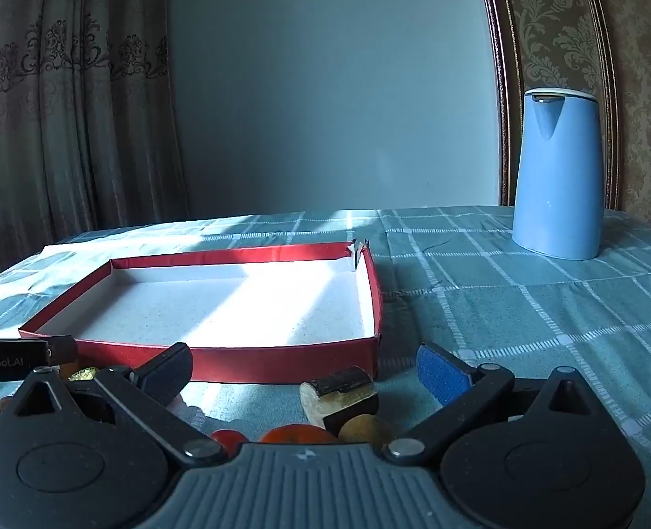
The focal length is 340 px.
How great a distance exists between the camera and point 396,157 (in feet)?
3.55

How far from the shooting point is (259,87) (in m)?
1.13

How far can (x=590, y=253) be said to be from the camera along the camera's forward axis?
38.5 centimetres

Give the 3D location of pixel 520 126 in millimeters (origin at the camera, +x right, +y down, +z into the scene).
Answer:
(562, -390, 828)

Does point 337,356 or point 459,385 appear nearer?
point 459,385

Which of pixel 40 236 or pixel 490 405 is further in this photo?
pixel 40 236

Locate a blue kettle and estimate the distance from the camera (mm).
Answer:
(558,176), 378 mm

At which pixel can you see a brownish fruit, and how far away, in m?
(367, 430), 0.157 m

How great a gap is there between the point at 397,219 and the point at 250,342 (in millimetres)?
404

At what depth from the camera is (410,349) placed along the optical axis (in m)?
0.25

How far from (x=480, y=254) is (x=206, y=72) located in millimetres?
1244

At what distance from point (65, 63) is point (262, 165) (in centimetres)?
80.6

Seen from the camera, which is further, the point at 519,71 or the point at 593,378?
the point at 519,71

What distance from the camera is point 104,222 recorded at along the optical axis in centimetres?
100.8

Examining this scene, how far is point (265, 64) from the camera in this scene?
3.602ft

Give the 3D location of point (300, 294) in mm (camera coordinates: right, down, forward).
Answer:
(-25, 30, 348)

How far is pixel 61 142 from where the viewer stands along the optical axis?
766 mm

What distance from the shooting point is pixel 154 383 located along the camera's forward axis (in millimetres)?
88

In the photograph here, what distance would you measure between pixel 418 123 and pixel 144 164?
100.4cm
